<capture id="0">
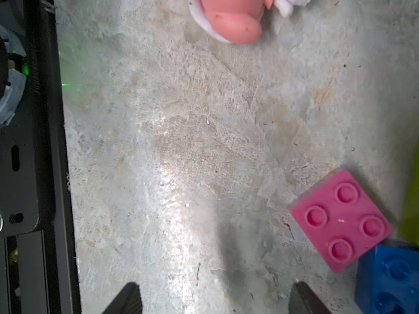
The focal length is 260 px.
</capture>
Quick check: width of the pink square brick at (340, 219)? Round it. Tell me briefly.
Something like 3 cm.
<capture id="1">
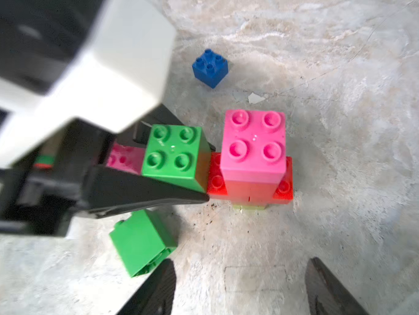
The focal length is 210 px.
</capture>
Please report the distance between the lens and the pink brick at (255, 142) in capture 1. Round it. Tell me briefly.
Around 11 cm.
